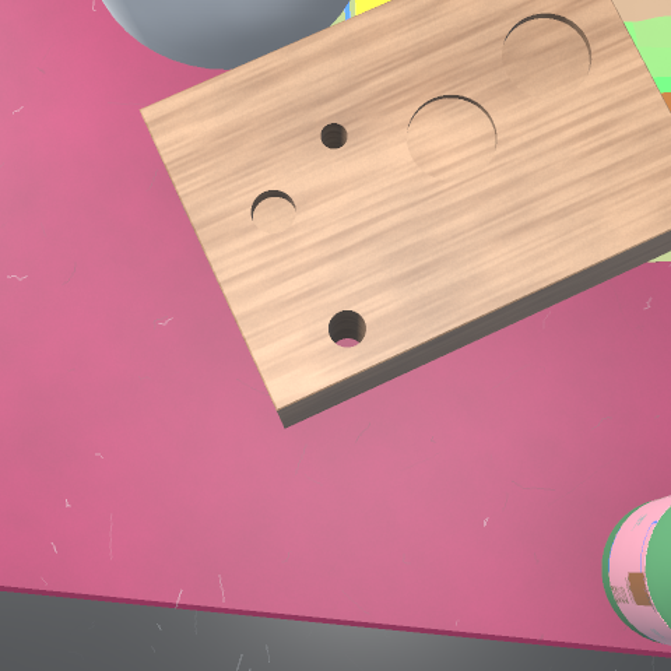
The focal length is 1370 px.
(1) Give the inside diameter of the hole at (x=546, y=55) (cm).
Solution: 3.2 centimeters
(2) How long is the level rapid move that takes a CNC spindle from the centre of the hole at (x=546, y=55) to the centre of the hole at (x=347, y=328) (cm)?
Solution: 12.2 centimeters
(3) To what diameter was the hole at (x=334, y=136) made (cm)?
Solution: 1.0 centimeters
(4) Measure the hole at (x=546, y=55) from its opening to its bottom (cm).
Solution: 0.4 centimeters
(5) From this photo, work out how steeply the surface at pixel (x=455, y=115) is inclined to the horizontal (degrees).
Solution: 0 deg
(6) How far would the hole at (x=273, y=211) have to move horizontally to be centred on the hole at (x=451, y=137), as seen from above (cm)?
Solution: 6.8 centimeters
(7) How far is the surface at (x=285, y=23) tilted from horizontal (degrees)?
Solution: 86 deg
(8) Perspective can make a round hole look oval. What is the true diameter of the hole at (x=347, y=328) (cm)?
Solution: 1.3 centimeters
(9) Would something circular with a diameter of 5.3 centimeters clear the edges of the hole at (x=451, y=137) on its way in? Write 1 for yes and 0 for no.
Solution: 0
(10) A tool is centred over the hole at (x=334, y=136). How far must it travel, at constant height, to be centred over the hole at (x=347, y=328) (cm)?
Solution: 6.9 centimeters
